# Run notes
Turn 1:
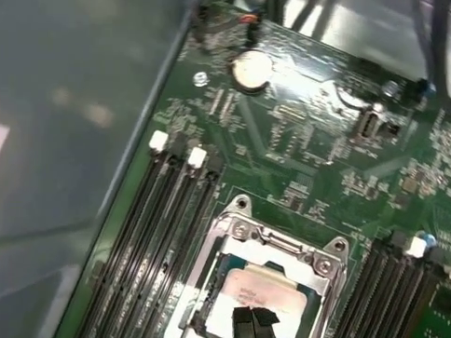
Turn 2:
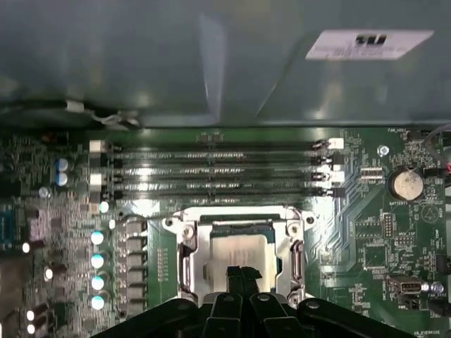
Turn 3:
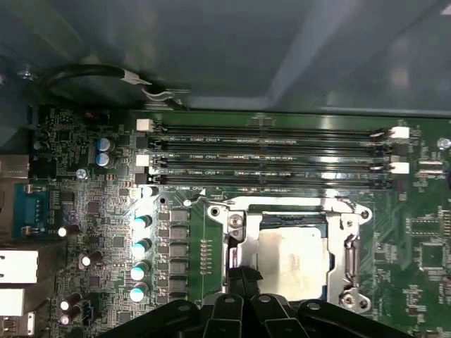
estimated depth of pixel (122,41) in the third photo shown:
0.100 m
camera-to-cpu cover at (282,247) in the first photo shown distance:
0.188 m
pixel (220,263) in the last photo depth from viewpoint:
0.172 m
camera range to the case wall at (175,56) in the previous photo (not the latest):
0.092 m
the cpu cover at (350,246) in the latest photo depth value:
0.169 m
